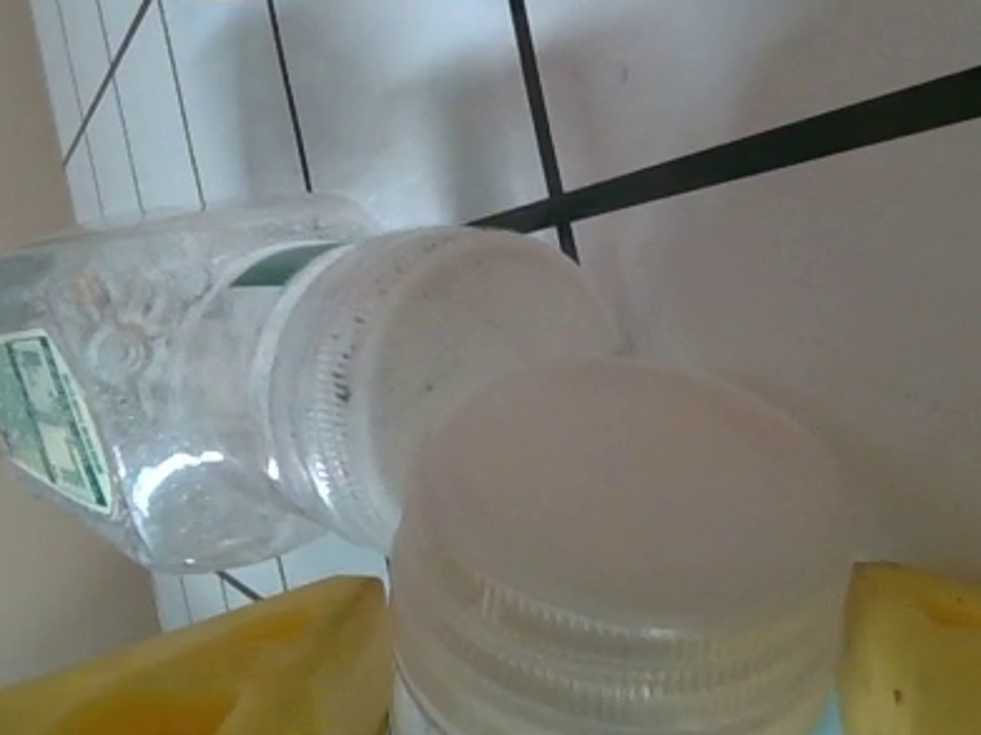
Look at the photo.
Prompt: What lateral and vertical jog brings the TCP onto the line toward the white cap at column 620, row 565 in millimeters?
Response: 1 mm to the right / 15 mm up.

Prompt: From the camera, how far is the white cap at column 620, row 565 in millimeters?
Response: ~78 mm.

